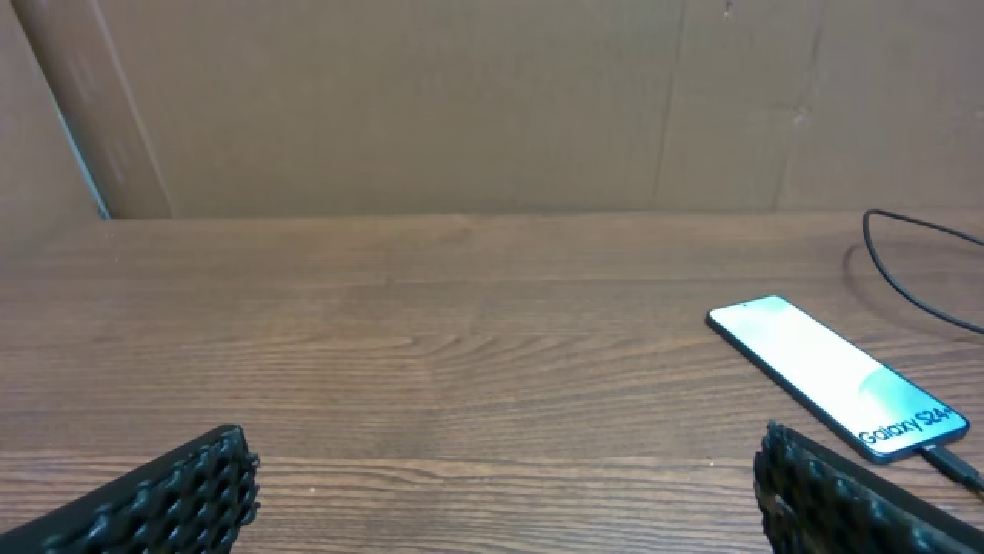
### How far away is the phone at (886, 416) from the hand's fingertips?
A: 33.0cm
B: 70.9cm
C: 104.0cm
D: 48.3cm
A: 33.0cm

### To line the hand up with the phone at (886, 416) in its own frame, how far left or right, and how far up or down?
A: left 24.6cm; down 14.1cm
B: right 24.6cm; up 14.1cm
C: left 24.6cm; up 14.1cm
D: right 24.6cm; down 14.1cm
D: right 24.6cm; down 14.1cm

